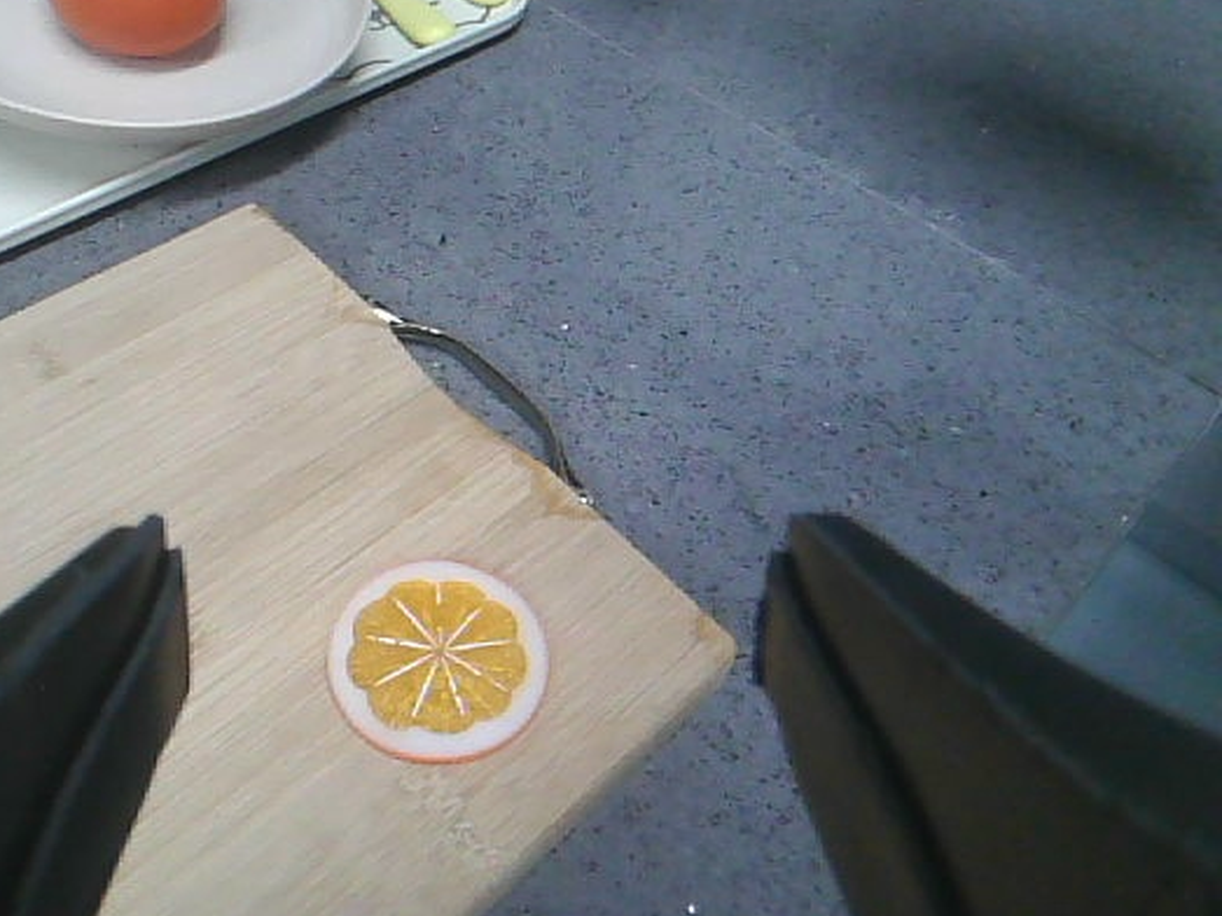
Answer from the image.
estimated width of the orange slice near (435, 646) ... 2.3 in
